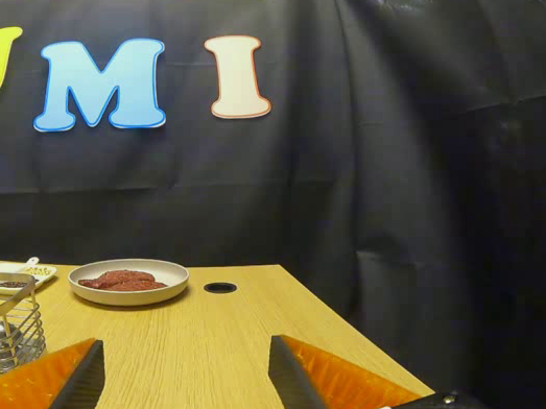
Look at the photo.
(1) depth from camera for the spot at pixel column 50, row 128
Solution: The camera is 720 millimetres from the spot at pixel column 50, row 128.
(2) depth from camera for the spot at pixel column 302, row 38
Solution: The camera is 943 millimetres from the spot at pixel column 302, row 38.
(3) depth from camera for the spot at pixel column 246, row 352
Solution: The camera is 329 millimetres from the spot at pixel column 246, row 352.
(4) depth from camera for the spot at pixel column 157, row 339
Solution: The camera is 339 millimetres from the spot at pixel column 157, row 339.
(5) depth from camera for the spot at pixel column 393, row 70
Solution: The camera is 814 millimetres from the spot at pixel column 393, row 70.
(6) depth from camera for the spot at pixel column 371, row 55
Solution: The camera is 871 millimetres from the spot at pixel column 371, row 55.
